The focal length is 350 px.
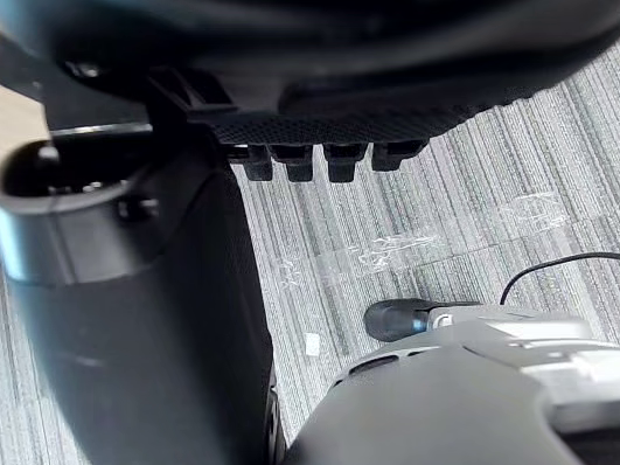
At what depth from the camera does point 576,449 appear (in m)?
0.067

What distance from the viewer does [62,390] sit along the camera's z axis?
0.051 metres

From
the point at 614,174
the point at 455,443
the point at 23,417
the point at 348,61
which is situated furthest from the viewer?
the point at 23,417

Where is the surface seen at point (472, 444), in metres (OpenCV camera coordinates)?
(0.030, 0.039, 0.066)

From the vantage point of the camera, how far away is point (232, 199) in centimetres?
6.6

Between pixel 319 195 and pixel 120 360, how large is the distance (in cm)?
62.5

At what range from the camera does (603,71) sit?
58.4cm

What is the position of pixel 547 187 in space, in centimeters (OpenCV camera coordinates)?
(39.2, -7.5, 58.7)

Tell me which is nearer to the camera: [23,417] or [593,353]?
[593,353]

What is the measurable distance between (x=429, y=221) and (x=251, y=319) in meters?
0.597

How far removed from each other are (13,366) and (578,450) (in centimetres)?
103.3

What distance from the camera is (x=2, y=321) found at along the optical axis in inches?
31.25

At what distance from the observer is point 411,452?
7.1cm

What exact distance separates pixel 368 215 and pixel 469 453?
59.0cm

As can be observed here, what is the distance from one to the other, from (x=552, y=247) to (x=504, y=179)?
0.132 metres

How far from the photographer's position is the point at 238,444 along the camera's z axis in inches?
2.51

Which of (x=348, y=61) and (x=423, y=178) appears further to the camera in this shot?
(x=423, y=178)

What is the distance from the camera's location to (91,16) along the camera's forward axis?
0.040 m

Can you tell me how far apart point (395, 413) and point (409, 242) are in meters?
0.563

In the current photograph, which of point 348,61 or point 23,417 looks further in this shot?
point 23,417

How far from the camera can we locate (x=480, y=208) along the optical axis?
607 mm

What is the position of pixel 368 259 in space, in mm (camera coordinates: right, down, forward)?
(105, 49, 639)

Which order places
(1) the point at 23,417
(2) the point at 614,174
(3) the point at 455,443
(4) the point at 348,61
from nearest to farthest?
(4) the point at 348,61 < (3) the point at 455,443 < (2) the point at 614,174 < (1) the point at 23,417
